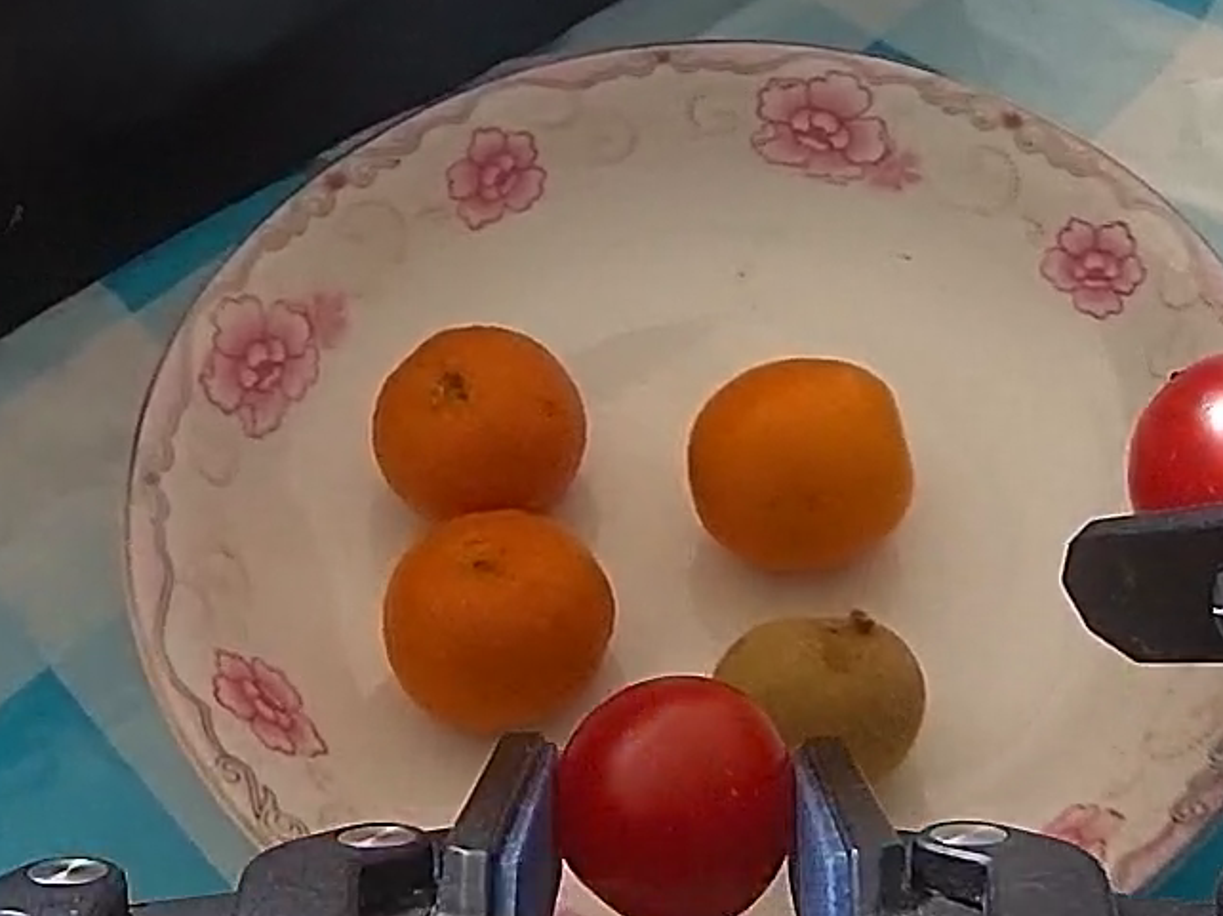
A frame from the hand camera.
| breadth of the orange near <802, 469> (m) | 0.032 |
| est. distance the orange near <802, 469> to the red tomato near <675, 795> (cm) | 7.7 |
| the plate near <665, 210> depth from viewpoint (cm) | 26.1 |
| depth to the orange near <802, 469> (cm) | 20.4 |
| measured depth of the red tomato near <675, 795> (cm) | 13.5 |
